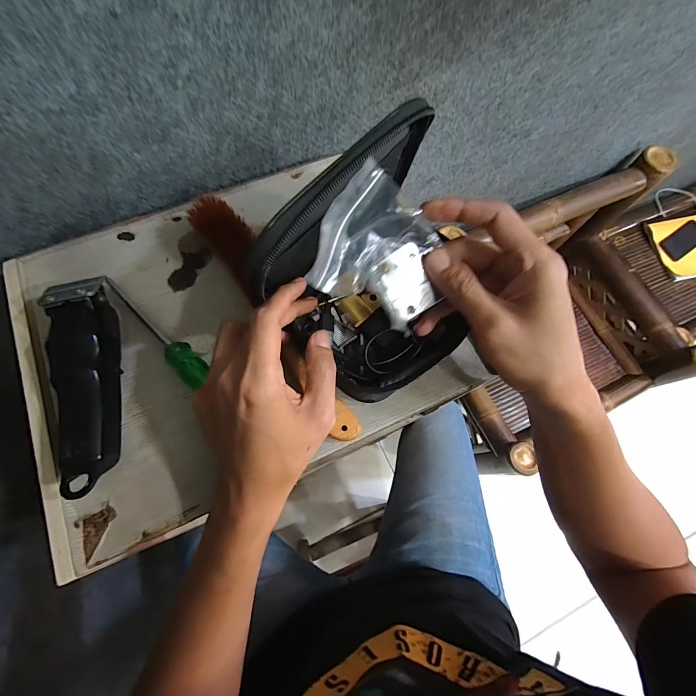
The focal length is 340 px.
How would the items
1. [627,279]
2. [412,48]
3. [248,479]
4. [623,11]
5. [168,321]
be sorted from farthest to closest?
[627,279] > [623,11] > [412,48] > [168,321] > [248,479]

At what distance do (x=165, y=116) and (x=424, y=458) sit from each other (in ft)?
2.056

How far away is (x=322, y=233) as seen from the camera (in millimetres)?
221

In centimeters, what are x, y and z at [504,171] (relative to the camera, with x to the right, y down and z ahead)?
(29.4, -33.1, 64.4)

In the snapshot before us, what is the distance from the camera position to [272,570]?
22.44 inches

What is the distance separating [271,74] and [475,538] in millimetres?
679

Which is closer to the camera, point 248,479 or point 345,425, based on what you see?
point 248,479

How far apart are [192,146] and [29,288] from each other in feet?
0.700

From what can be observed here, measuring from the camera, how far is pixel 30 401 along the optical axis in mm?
293

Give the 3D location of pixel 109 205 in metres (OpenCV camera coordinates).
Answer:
(-0.259, -0.155, 0.373)

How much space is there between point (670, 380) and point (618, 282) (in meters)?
0.290

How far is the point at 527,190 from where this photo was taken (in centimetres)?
75.0

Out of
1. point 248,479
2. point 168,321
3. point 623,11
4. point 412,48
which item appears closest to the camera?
point 248,479

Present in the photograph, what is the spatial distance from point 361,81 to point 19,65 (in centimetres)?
29.7

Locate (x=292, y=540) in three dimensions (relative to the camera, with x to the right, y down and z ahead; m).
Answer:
(-0.172, 0.595, 1.063)

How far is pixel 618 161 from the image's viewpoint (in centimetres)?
78.8

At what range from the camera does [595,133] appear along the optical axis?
0.664 m

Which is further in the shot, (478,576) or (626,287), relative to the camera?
(626,287)

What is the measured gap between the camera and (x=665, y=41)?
0.520 meters

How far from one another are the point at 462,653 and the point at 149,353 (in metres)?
0.448

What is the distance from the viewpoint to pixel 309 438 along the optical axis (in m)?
0.246

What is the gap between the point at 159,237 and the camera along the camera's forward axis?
36.2 centimetres

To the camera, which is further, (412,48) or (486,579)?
(486,579)
